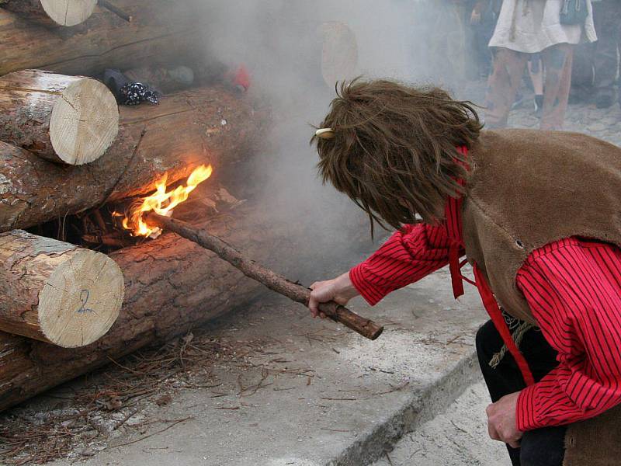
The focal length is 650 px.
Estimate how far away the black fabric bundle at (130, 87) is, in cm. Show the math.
Edges: (103, 74), (159, 103)
Real size ~ 38.0 cm
Size in pixels = sqrt((159 - 103)**2 + (103 - 74)**2) = 63 px
Depth = focal length * real size / size in pixels = 650 * 38.0 / 63 = 392.1 cm
